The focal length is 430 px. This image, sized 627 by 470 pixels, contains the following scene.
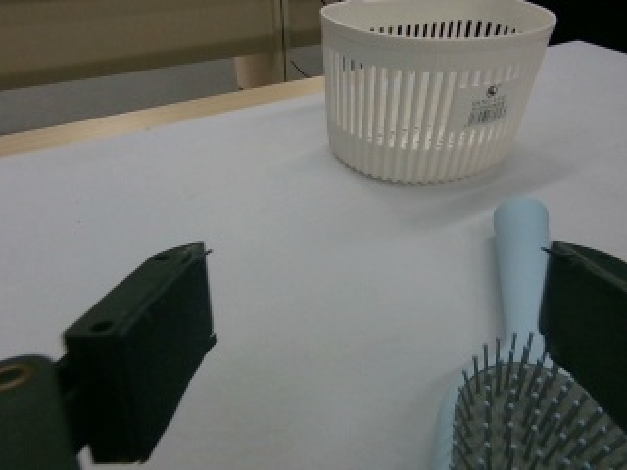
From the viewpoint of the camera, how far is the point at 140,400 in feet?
0.227

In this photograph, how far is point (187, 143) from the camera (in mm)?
358

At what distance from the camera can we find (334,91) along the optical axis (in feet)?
0.982

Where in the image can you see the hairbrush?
(518, 382)

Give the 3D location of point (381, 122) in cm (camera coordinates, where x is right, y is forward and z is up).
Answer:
(4.4, 27.3, 7.3)

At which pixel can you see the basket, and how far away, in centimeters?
(432, 83), 24.3 centimeters

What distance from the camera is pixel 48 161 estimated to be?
1.104 feet

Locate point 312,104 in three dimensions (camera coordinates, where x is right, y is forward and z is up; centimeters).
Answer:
(0.0, 42.2, 12.9)

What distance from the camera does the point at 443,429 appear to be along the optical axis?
0.537ft

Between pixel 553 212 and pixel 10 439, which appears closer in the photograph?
pixel 10 439

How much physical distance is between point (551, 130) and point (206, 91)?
7.175 feet

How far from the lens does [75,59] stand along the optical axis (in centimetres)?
143.2

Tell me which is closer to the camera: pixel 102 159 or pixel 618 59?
pixel 102 159

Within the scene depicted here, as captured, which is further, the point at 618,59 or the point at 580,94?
the point at 618,59

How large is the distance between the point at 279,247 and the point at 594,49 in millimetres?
623

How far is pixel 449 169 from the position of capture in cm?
28.4

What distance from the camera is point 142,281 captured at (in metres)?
0.081

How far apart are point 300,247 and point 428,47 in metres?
0.135
